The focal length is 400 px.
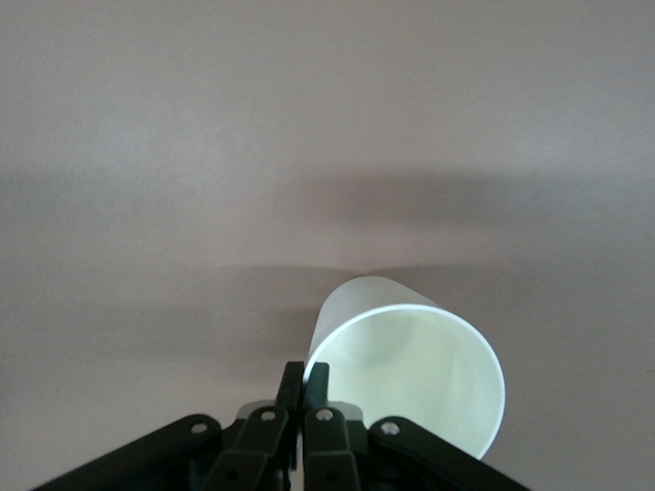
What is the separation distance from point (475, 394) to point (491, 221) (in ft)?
0.37

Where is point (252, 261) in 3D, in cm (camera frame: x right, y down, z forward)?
(-4.7, 0.7, 23.7)

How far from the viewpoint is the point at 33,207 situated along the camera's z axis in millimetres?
229

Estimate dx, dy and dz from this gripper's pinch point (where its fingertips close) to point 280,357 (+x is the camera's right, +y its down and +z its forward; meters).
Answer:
(-0.021, 0.005, 0.084)

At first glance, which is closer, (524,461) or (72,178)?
(72,178)

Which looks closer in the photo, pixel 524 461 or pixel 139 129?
pixel 139 129

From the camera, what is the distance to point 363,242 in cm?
23.6

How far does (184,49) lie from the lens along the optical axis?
21.4 centimetres

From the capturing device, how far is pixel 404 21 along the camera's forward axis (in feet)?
0.70

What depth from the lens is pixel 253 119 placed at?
0.727 feet

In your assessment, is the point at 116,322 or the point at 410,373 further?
the point at 116,322

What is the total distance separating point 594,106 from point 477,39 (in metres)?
0.08

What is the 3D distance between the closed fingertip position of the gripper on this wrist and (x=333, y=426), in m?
0.05

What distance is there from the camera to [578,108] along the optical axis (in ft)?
0.74

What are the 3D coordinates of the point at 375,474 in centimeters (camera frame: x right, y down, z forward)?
(1.2, 6.2, 10.8)

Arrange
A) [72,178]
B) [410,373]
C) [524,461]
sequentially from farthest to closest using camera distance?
[524,461]
[72,178]
[410,373]

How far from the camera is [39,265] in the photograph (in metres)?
0.23

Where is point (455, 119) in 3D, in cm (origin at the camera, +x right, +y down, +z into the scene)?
(7.1, -7.4, 22.4)

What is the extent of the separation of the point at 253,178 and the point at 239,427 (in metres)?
0.14

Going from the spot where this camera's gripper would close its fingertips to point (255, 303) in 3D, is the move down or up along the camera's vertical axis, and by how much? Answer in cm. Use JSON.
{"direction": "up", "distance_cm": 3.0}

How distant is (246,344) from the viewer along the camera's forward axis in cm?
24.7

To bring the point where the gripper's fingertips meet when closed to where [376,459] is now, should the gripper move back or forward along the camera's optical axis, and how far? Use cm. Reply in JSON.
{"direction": "back", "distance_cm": 5.7}

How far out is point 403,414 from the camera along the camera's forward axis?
189 millimetres

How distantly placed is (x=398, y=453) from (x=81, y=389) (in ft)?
0.77

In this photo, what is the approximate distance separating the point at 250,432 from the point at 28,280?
0.21m

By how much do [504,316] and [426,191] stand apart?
9.3cm

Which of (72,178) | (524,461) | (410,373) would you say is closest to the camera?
(410,373)
